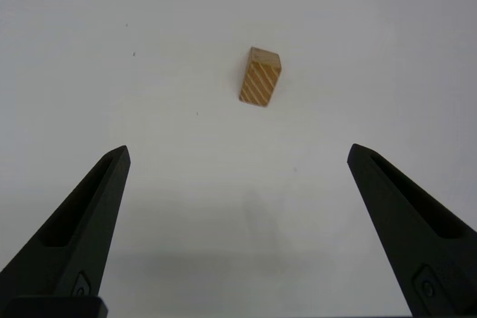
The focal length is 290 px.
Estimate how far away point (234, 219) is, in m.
0.236
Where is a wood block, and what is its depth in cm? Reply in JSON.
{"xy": [264, 64], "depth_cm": 21.9}
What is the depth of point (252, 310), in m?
0.233
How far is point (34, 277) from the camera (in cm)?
6.5
